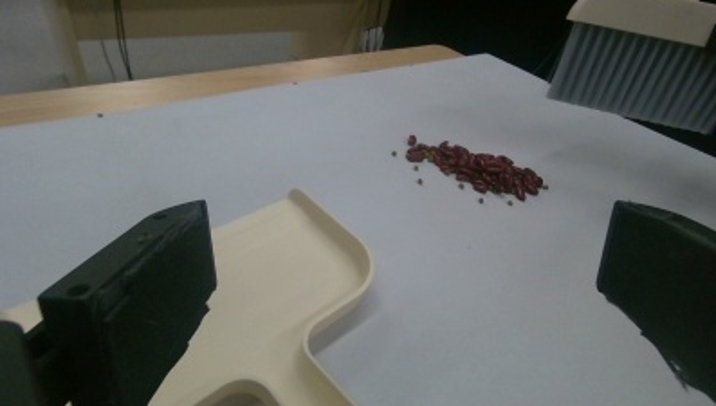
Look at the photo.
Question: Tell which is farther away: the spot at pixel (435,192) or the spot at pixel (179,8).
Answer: The spot at pixel (179,8)

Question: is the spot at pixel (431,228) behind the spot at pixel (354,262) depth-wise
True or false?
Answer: True

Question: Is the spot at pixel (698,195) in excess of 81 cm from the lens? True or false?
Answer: False

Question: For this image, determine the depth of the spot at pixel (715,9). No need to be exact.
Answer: Approx. 31 cm

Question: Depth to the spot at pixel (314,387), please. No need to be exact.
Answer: Approx. 18 cm

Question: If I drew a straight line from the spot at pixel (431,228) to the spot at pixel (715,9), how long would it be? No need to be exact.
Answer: Approx. 28 cm

